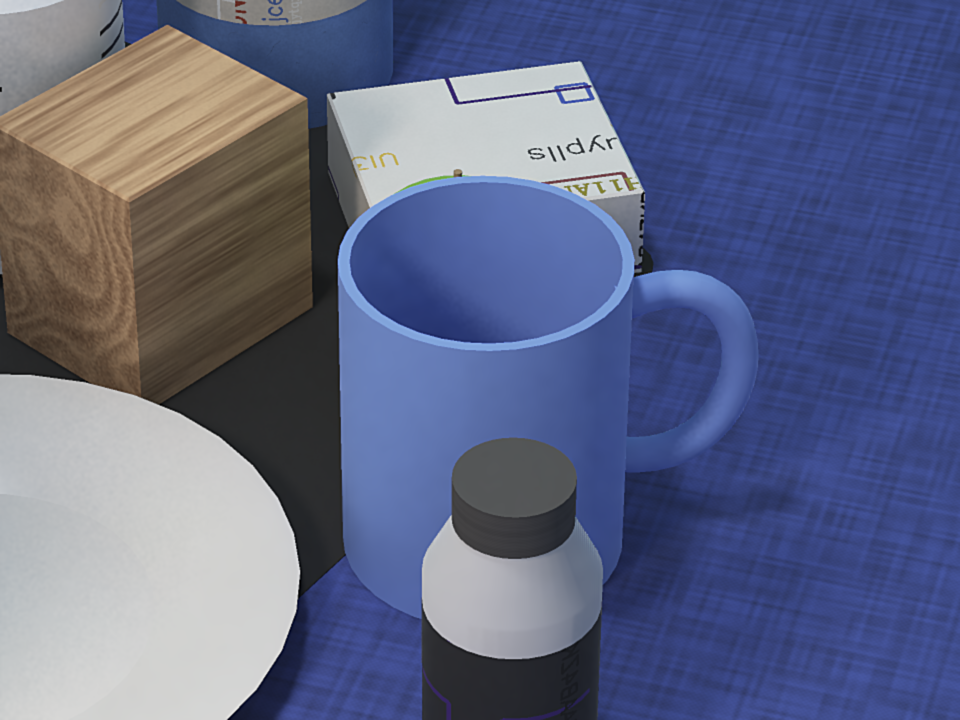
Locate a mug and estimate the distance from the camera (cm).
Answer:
(477, 393), 91.3 cm

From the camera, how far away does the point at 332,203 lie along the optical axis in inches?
43.95

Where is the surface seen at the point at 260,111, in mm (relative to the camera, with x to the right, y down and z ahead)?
(-62, -70, 1020)

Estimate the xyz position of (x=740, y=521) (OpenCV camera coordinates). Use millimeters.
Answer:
(72, 45, 998)

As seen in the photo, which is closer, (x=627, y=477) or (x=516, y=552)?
(x=516, y=552)

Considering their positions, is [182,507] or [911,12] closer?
[182,507]

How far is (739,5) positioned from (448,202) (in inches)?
10.79

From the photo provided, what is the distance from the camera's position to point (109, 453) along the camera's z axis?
1.001 meters

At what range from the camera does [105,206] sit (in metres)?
0.995

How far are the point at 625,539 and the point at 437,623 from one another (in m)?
0.128

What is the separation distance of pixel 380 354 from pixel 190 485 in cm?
9.5

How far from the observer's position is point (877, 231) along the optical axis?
1108mm

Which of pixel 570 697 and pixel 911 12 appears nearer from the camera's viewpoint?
pixel 570 697

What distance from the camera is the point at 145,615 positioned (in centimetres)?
95.9

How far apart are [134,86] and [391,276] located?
0.112 m

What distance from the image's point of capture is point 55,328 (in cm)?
104.2

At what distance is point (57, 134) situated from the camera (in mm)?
1010

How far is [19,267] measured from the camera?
3.413ft
